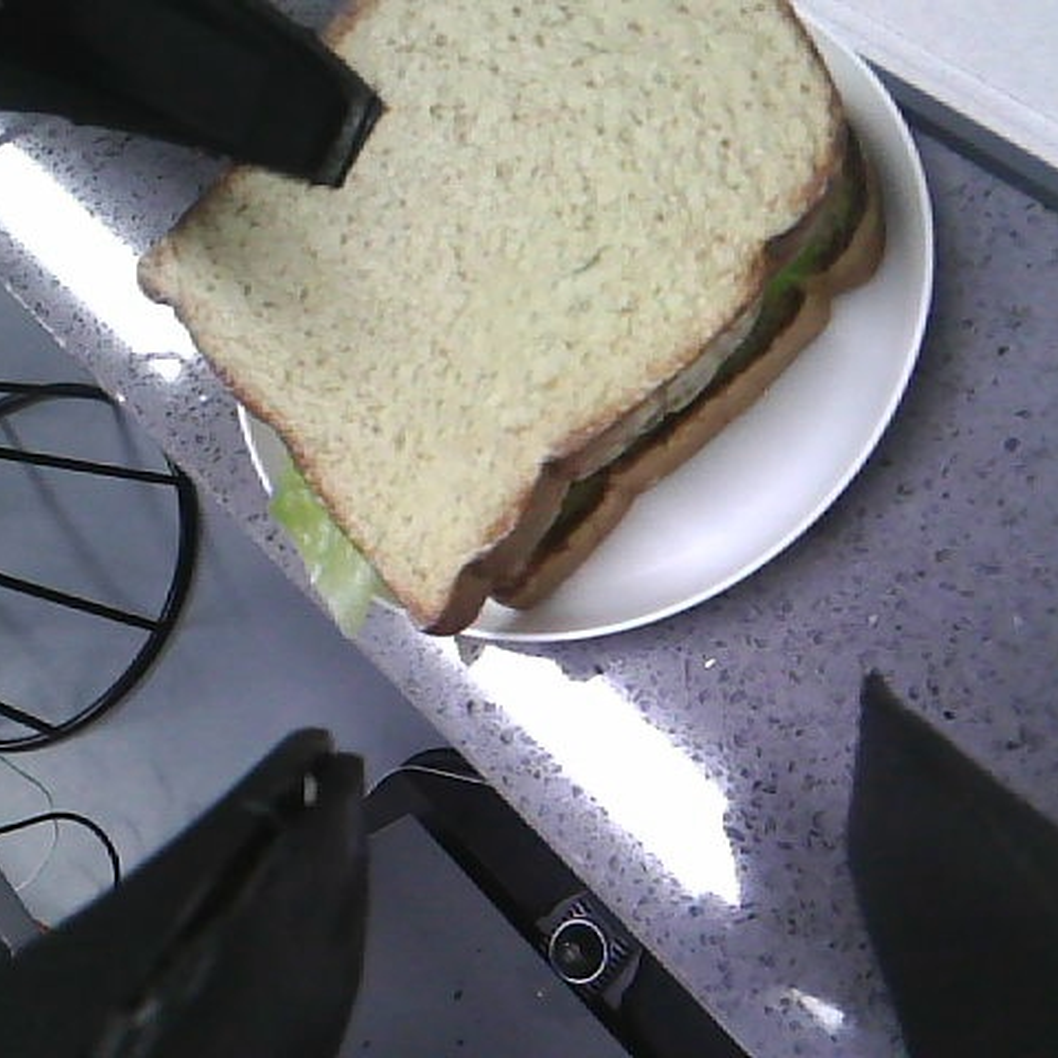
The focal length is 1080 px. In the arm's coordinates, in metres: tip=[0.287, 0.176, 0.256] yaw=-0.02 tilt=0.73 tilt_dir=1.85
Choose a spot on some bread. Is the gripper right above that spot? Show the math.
Bread: pixel (574, 203)
Where the gripper would land: (770, 841)
Gap right in the picture ≈ -0.021 m
Gap up in the picture ≈ 0.125 m
Picture right, in the arm's axes = (cos(yaw), sin(yaw)) = (cos(-0.02), sin(-0.02)) = (1.000, -0.020)
Picture up, in the arm's axes = (-sin(yaw), cos(yaw)) = (0.020, 1.000)
Move = gap right * picture right + gap up * picture up = -0.021 * (1.000, -0.020) + 0.125 * (0.020, 1.000) = (-0.019, 0.125) m
New position = tip + move = (0.287, 0.176) + (-0.019, 0.125) = (0.268, 0.301) m
Distance to move = sqrt((-0.019)^2 + 0.125^2) = 0.126 m
Lined up (within 0.02 m)? 0.126 >= 0.02, so no
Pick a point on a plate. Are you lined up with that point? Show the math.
Plate: pixel (770, 474)
Where the gripper would land: (770, 841)
Gap right in the picture ≈ 0.008 m
Gap up in the picture ≈ 0.082 m
Picture right, in the arm's axes = (cos(yaw), sin(yaw)) = (cos(-0.02), sin(-0.02)) = (1.000, -0.020)
Picture up, in the arm's axes = (-sin(yaw), cos(yaw)) = (0.020, 1.000)
Move = gap right * picture right + gap up * picture up = 0.008 * (1.000, -0.020) + 0.082 * (0.020, 1.000) = (0.010, 0.082) m
New position = tip + move = (0.287, 0.176) + (0.010, 0.082) = (0.297, 0.258) m
Distance to move = sqrt(0.010^2 + 0.082^2) = 0.083 m
Lined up (within 0.02 m)? 0.083 >= 0.02, so no
